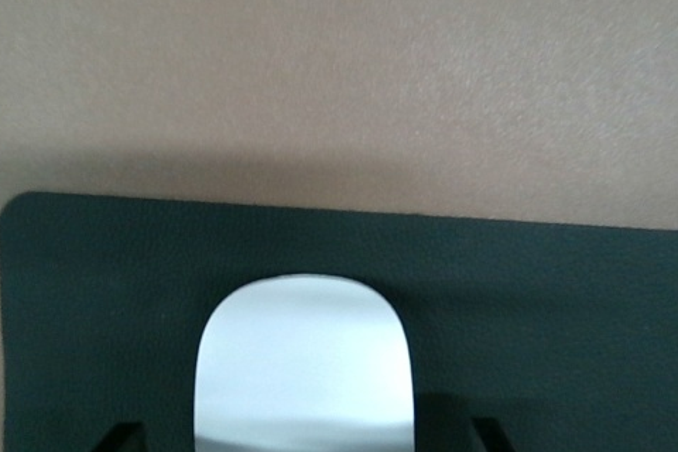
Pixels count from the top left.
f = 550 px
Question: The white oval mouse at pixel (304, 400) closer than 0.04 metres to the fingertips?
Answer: Yep.

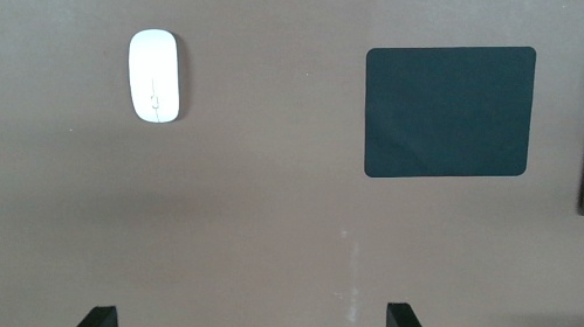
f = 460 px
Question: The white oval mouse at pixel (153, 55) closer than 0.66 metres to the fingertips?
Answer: Yep.

